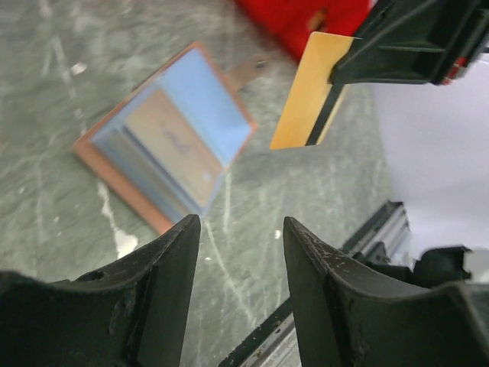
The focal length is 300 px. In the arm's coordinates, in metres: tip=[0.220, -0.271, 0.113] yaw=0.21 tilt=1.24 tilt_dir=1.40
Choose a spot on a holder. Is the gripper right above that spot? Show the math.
Holder: at (172, 136)
Where the gripper would land: (142, 230)
Offset right in the picture ≈ 0.008 m
Offset up in the picture ≈ 0.070 m
Picture right, in the arm's axes = (cos(yaw), sin(yaw)) = (cos(0.21), sin(0.21)) = (0.978, 0.208)
Picture up, in the arm's axes = (-sin(yaw), cos(yaw)) = (-0.208, 0.978)
Move = offset right × picture right + offset up × picture up = 0.008 × (0.978, 0.208) + 0.070 × (-0.208, 0.978) = (-0.007, 0.070) m
Goal = tip + move = (0.220, -0.271) + (-0.007, 0.070) = (0.213, -0.201) m
Length of the move = √((-0.007)² + 0.070²) = 0.070 m
Lined up (within 0.02 m)? 0.070 ≥ 0.02, so no
